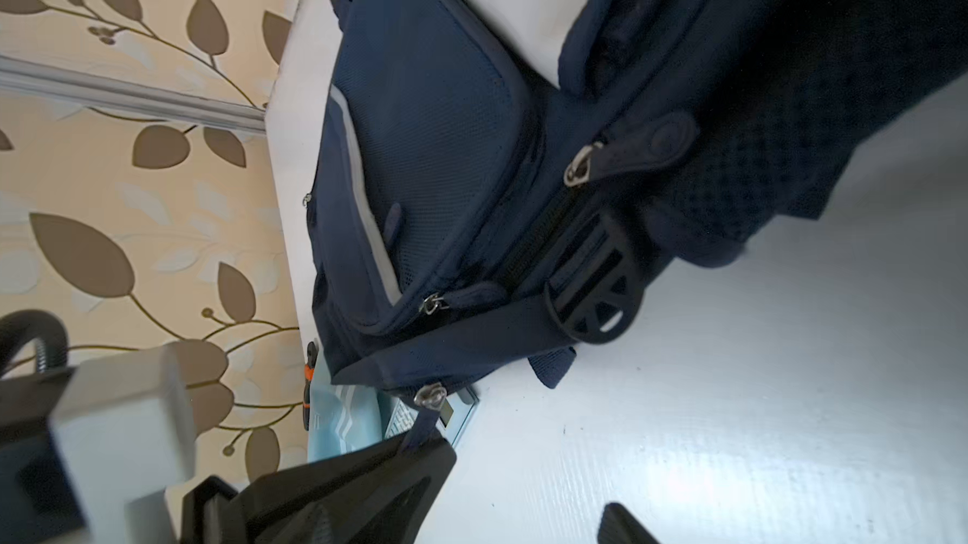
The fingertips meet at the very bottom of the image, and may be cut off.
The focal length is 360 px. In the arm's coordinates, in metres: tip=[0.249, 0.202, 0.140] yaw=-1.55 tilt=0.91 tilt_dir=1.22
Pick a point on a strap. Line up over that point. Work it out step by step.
Strap: at (548, 373)
Going straight down, the gripper lands at: (670, 401)
Gap right in the picture ≈ -0.065 m
Gap up in the picture ≈ -0.002 m
Picture right, in the arm's axes = (cos(yaw), sin(yaw)) = (cos(-1.55), sin(-1.55)) = (0.021, -1.000)
Picture up, in the arm's axes = (-sin(yaw), cos(yaw)) = (1.000, 0.021)
Move = gap right × picture right + gap up × picture up = -0.065 × (0.021, -1.000) + (-0.002) × (1.000, 0.021) = (-0.003, 0.065) m
Target = tip + move = (0.249, 0.202) + (-0.003, 0.065) = (0.246, 0.267) m
Length of the move = √((-0.003)² + 0.065²) = 0.065 m
Already lined up (within 0.02 m)? 0.065 ≥ 0.02, so no
